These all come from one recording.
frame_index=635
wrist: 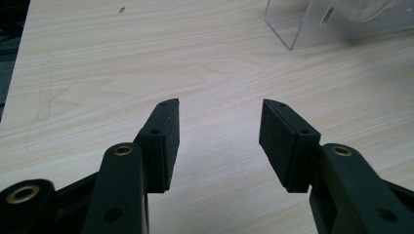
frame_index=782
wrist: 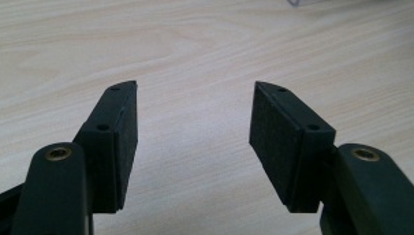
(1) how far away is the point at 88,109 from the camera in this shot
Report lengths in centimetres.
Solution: 16.7 cm
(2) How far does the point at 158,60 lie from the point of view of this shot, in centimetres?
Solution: 19.3 cm
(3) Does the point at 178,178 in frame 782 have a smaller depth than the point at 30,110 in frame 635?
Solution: yep
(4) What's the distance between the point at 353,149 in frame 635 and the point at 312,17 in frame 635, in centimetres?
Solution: 17.8 cm
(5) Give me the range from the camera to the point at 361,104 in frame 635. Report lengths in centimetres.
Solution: 19.9 cm
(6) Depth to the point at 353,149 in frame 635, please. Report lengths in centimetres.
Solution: 7.3 cm
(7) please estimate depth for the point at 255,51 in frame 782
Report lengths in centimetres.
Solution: 20.7 cm
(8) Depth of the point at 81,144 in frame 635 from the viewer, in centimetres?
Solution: 16.4 cm
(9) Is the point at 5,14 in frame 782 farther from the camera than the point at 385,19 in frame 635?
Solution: nope
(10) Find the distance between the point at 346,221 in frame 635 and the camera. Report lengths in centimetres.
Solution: 5.4 cm
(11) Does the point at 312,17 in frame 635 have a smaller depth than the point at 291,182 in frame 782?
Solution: nope
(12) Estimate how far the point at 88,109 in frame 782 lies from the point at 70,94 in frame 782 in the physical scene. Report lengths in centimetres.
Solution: 1.6 cm
